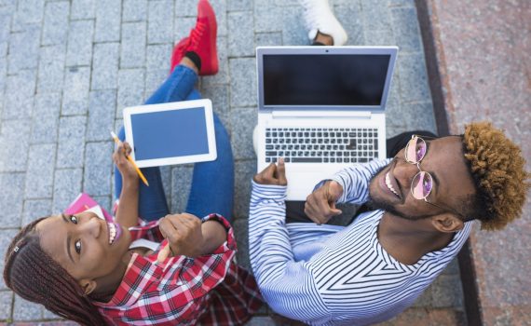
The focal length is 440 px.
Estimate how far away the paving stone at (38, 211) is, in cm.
313.1
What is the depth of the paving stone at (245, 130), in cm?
321.9
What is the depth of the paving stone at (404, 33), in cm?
338.1
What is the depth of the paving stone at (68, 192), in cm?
317.4
